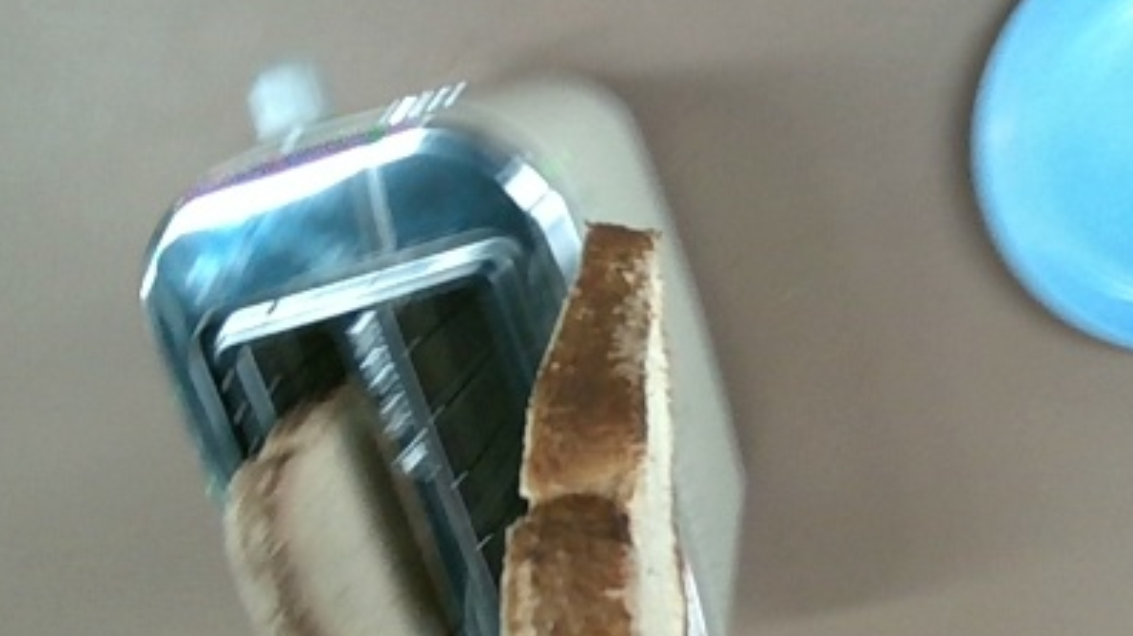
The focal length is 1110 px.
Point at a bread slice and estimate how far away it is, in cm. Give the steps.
Pixel: (326, 566)
Opposite edges: (238, 591), (410, 531)
Span in the image = √((410 - 238)² + (591 - 531)²) = 182 px
Actual span ≈ 6.1 cm
Depth = focal length · actual span / span in the image = 1110 · 6.1 / 182 = 37.2 cm
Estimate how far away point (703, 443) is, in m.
0.453
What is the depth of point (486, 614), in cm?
38.3
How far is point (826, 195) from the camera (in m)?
0.509
